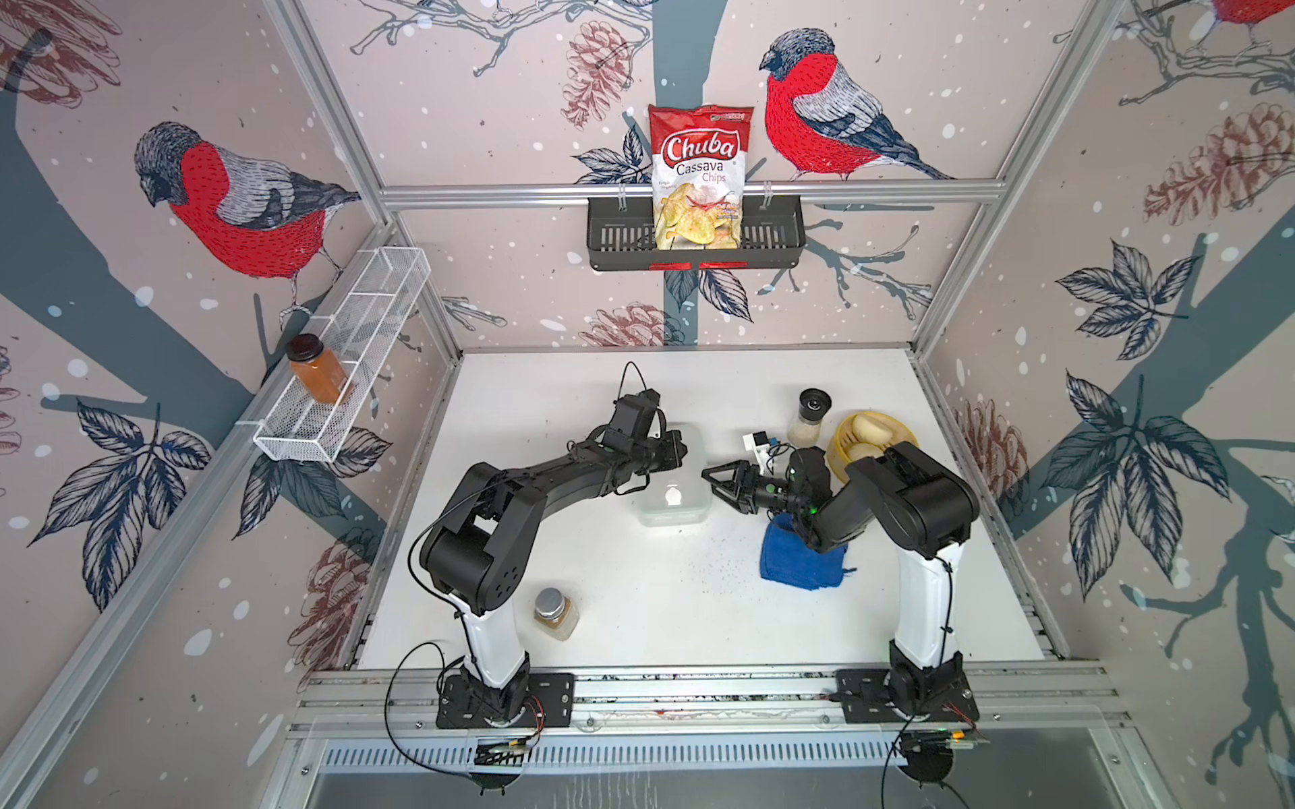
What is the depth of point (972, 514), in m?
0.564
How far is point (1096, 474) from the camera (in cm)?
78.1
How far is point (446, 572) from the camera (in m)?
0.497
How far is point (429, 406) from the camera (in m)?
1.180
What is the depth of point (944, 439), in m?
1.073
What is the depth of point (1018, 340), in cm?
94.1
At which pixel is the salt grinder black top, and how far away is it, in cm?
(815, 404), 97.7 cm
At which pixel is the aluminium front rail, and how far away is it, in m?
(403, 698), 0.761 m
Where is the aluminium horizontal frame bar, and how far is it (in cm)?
(406, 195), 95.6 cm
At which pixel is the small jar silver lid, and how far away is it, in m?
(550, 603), 0.740 m
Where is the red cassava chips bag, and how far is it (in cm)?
(698, 153), 86.4 cm
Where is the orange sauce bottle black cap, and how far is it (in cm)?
(316, 370), 67.3 cm
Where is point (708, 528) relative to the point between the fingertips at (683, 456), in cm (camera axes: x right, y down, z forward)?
4.7, 13.6, -1.6
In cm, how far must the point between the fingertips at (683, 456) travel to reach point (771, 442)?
17.0
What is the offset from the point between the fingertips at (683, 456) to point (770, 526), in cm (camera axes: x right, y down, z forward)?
16.1, 12.8, -3.3
